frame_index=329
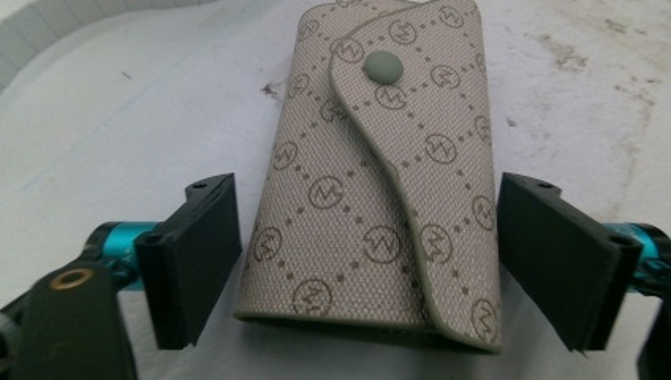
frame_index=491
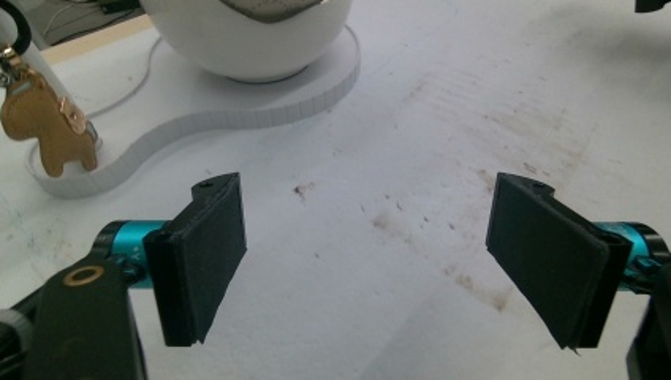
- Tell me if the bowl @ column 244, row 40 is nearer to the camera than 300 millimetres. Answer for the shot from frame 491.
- yes
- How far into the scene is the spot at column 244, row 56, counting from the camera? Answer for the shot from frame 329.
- 139 millimetres or so.
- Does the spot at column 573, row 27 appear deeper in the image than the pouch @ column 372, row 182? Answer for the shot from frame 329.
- yes
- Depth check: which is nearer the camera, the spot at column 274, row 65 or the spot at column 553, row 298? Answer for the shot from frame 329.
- The spot at column 553, row 298 is closest.
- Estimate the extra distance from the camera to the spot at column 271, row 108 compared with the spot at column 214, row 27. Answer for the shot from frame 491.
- The spot at column 271, row 108 is 40 millimetres farther back.
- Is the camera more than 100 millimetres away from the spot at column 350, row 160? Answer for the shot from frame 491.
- yes
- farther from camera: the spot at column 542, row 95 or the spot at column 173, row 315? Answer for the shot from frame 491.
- The spot at column 542, row 95 lies farther out.
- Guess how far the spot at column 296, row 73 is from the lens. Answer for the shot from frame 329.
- Roughly 108 millimetres from the viewpoint.
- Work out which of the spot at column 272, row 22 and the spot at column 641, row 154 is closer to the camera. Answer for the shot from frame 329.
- That would be the spot at column 641, row 154.
